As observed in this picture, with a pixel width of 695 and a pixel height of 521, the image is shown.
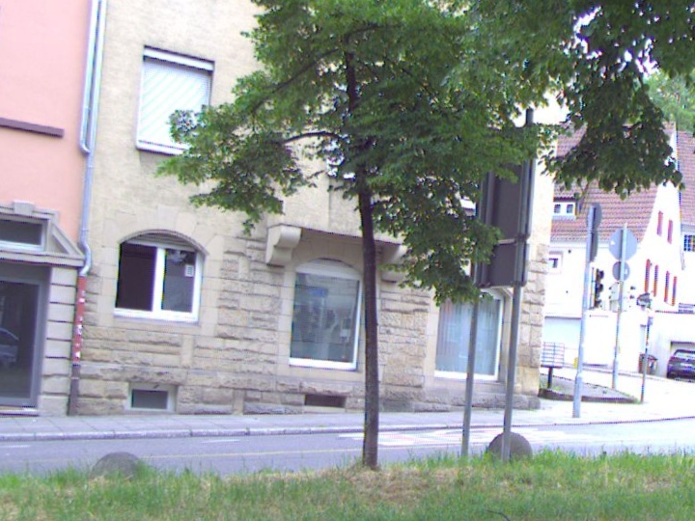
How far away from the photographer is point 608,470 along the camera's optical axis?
8672 mm

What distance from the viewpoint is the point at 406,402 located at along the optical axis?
19814 mm

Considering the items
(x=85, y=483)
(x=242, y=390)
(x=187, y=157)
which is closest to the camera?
(x=85, y=483)

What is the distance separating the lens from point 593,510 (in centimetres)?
612

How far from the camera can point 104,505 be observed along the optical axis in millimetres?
6085

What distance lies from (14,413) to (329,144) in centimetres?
1014

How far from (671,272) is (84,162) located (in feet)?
138

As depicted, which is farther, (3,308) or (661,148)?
(3,308)

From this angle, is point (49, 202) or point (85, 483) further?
point (49, 202)

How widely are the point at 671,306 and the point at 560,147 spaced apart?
43.6m

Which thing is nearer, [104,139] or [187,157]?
[187,157]

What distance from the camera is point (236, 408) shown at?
18.0 m

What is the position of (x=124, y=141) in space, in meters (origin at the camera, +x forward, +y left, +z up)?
(17.85, 3.95, 2.01)

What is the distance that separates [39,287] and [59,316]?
0.68m

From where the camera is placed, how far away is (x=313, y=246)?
1920 centimetres

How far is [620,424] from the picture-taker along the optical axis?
657 inches

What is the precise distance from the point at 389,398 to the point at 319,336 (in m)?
1.91

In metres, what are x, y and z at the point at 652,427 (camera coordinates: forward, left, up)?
(15.92, -5.29, -2.78)

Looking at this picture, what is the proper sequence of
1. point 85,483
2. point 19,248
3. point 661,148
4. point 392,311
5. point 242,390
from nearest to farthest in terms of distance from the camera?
point 661,148, point 85,483, point 19,248, point 242,390, point 392,311

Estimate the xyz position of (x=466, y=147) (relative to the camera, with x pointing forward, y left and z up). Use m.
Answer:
(7.73, -0.98, 0.87)

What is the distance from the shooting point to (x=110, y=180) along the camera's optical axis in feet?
58.1

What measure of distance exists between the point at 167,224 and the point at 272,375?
3.38 m

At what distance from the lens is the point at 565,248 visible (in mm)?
47487
